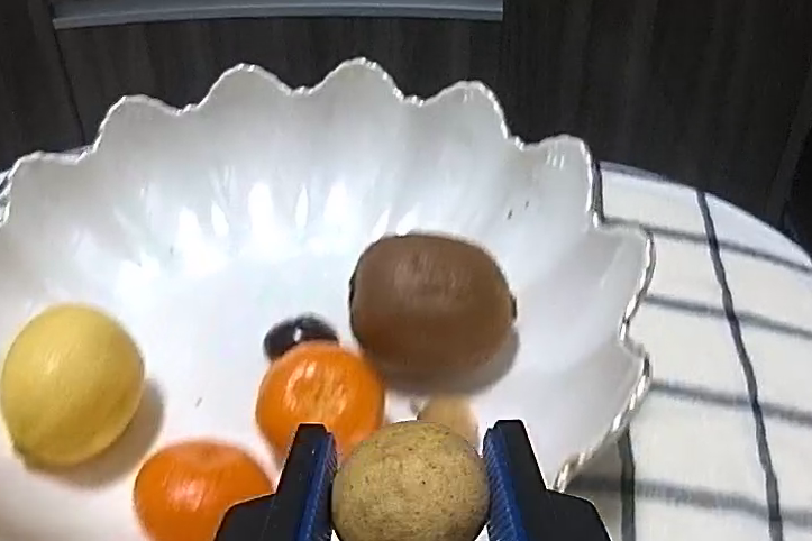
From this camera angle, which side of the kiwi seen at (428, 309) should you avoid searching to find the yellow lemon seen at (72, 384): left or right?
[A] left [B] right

[B]

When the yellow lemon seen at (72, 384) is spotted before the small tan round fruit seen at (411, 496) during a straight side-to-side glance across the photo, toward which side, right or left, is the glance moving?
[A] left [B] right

[B]

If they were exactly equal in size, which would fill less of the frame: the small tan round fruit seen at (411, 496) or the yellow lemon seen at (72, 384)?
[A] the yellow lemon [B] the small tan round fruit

[A]

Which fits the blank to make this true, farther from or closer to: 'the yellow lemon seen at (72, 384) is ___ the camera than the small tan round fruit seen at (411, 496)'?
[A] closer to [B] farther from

[B]

